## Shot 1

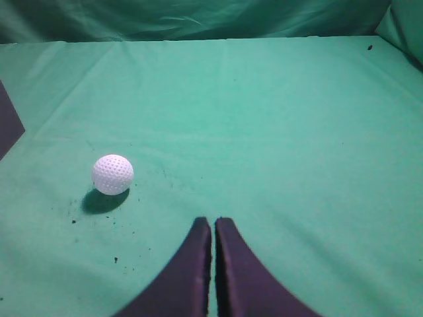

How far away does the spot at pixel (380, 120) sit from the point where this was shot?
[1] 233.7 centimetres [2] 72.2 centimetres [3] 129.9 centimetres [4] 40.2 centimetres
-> [4] 40.2 centimetres
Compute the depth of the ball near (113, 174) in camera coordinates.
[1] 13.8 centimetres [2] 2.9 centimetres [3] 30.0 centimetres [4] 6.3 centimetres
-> [3] 30.0 centimetres
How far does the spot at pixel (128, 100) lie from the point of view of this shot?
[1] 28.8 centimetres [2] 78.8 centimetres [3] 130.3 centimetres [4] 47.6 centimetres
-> [4] 47.6 centimetres
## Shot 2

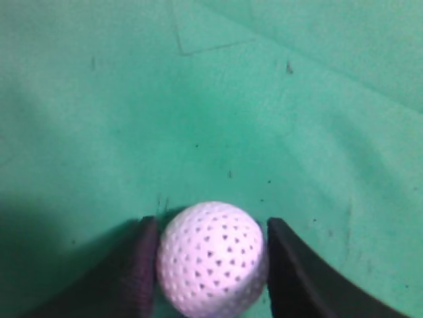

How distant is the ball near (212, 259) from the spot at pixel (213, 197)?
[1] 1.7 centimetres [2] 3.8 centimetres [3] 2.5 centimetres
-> [2] 3.8 centimetres
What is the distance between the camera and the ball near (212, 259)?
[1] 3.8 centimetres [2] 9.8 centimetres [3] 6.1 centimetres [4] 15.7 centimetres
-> [2] 9.8 centimetres
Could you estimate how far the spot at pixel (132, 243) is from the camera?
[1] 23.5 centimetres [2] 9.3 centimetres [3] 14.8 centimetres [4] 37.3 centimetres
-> [2] 9.3 centimetres
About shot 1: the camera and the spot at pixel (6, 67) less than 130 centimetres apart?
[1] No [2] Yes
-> [2] Yes
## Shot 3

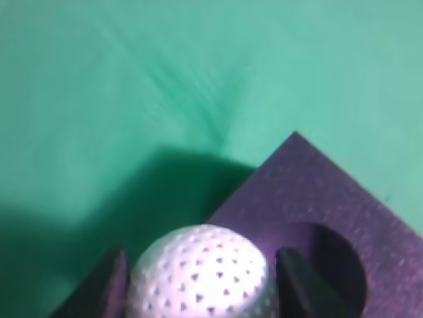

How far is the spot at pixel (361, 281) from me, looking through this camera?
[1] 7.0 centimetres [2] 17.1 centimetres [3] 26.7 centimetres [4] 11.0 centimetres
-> [2] 17.1 centimetres
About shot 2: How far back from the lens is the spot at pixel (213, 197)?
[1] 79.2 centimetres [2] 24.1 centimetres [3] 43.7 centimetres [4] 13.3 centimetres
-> [4] 13.3 centimetres
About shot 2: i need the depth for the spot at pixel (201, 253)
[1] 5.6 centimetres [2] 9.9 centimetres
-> [2] 9.9 centimetres
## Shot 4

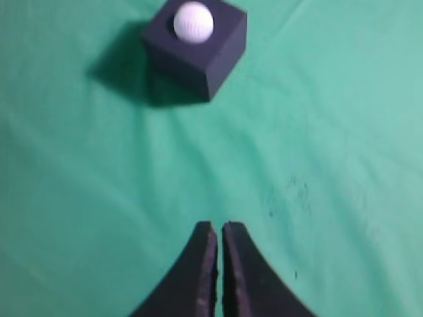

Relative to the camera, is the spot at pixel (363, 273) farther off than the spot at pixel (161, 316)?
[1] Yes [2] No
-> [1] Yes
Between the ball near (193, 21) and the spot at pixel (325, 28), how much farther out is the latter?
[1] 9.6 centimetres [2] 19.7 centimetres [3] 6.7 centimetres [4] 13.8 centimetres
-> [1] 9.6 centimetres
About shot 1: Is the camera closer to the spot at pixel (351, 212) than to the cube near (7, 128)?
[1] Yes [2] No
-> [1] Yes
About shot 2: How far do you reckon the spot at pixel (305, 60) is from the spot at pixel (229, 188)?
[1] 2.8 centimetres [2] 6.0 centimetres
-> [2] 6.0 centimetres
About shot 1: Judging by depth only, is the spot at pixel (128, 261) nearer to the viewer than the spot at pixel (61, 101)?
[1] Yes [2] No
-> [1] Yes
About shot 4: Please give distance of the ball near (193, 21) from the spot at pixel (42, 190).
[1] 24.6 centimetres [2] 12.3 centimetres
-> [1] 24.6 centimetres
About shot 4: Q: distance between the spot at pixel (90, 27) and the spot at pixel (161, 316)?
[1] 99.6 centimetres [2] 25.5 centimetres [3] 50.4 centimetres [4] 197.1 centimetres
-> [3] 50.4 centimetres
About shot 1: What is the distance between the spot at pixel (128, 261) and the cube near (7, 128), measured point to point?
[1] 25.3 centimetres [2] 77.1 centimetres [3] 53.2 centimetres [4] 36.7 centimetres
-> [1] 25.3 centimetres
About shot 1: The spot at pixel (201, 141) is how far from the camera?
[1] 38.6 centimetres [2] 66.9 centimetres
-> [1] 38.6 centimetres
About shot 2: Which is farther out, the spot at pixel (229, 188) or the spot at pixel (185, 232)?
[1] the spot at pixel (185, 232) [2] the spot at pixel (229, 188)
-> [2] the spot at pixel (229, 188)
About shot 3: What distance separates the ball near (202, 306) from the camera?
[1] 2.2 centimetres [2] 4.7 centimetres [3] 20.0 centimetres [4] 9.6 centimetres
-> [4] 9.6 centimetres
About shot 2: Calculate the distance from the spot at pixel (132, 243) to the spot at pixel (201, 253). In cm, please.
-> 2.1 centimetres.
